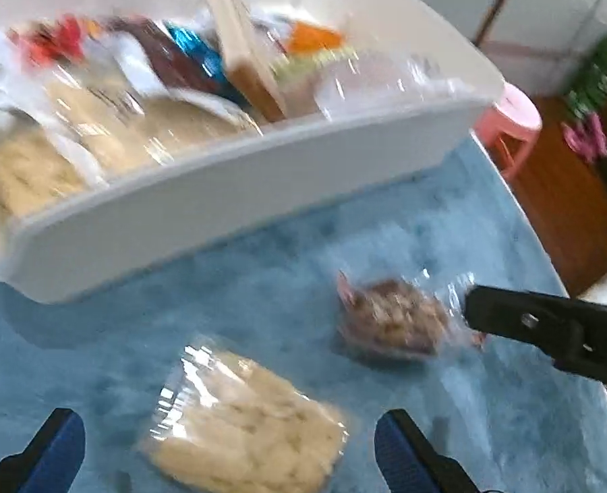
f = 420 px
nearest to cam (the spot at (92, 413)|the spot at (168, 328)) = the spot at (92, 413)
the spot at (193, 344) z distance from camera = 17.5cm
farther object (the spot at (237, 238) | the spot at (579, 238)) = the spot at (579, 238)
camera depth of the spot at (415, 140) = 21.2cm
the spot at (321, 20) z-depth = 33.1cm
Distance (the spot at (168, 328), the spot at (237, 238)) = 5.7cm
